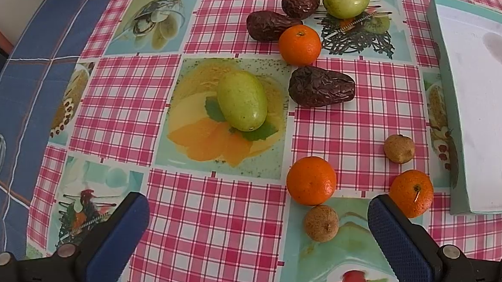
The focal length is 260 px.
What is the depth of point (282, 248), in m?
0.17
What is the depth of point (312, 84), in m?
0.18
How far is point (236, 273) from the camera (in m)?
0.16
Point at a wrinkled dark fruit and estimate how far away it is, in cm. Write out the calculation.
Position in the image: (315, 87)
Edge pixels: (322, 69), (322, 106)
Apparent size = 106 - 69 = 37 px
Real size: about 2.8 cm
Depth = focal length * real size / apparent size = 260 * 2.8 / 37 = 19.7 cm
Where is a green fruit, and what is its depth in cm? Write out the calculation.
Position in the image: (241, 95)
Edge pixels: (235, 70), (250, 130)
Apparent size = sqrt((250 - 235)^2 + (130 - 70)^2) = 62 px
Real size: about 4.6 cm
Depth = focal length * real size / apparent size = 260 * 4.6 / 62 = 19.3 cm
